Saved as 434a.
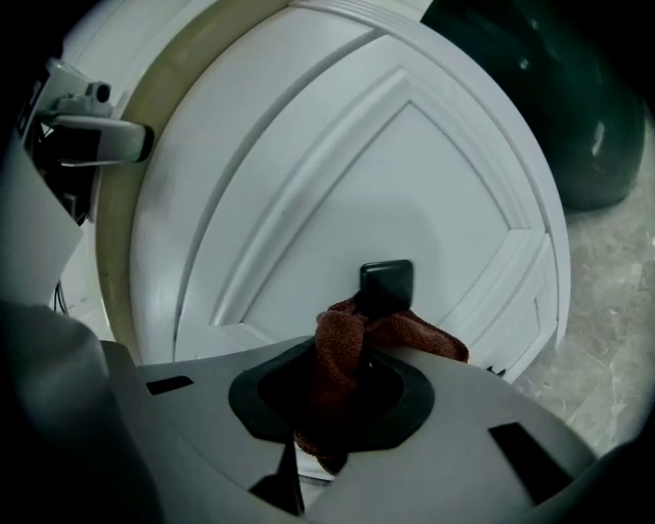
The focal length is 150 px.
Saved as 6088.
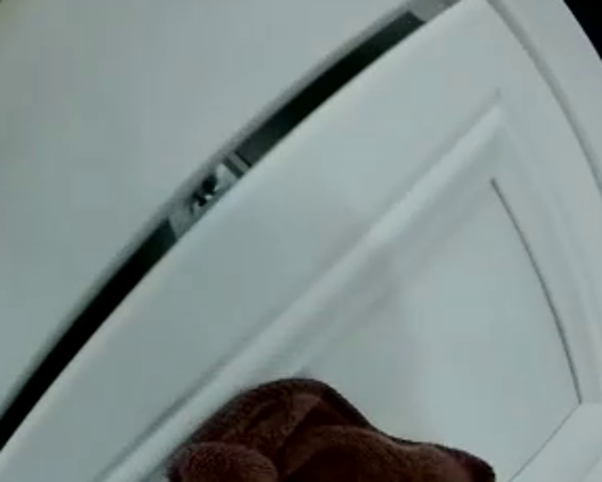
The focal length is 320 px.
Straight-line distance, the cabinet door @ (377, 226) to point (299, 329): 3.5 centimetres.
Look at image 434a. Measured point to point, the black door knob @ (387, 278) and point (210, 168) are 12.3 centimetres apart.
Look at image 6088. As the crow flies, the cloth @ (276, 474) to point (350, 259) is 6.5 centimetres.
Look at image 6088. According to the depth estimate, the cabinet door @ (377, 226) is 8.9 centimetres from the camera.
